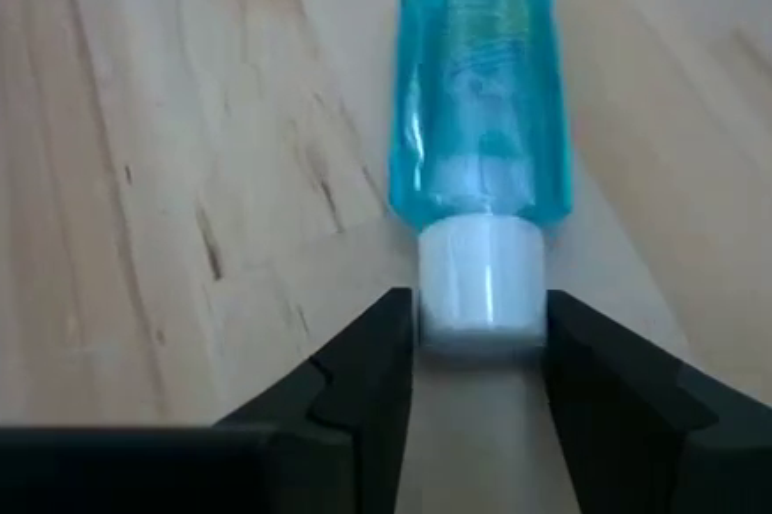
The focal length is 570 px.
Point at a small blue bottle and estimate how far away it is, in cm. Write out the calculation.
Pixel: (479, 133)
Endpoints: (393, 145), (567, 145)
Apparent size = 567 − 393 = 174 px
Real size ≈ 3.4 cm
Distance = focal length × real size ÷ apparent size = 570 × 3.4 ÷ 174 = 11.1 cm
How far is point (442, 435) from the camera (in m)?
0.104
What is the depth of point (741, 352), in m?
0.109
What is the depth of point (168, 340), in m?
0.112
